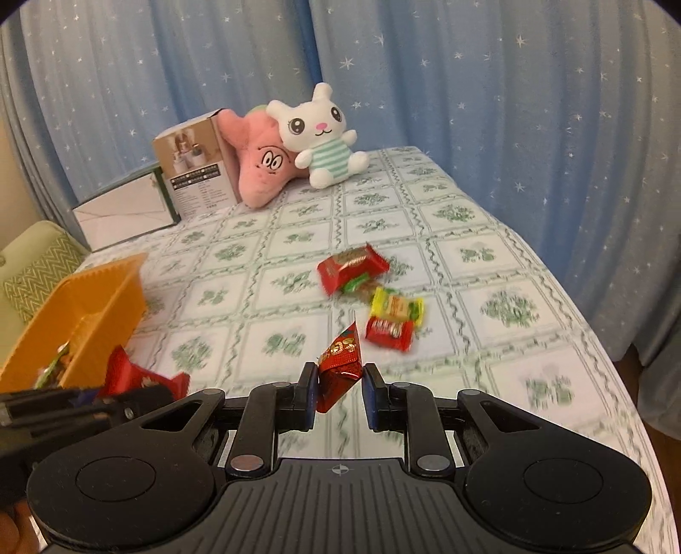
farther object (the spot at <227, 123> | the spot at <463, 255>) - the spot at <227, 123>
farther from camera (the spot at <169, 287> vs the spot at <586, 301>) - the spot at <586, 301>
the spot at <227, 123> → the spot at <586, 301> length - 120.5 centimeters
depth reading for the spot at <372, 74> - 57.5 centimeters
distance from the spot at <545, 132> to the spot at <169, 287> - 84.2 centimeters
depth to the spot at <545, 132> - 57.3 centimeters
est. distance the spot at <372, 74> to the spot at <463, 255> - 50.7 centimeters
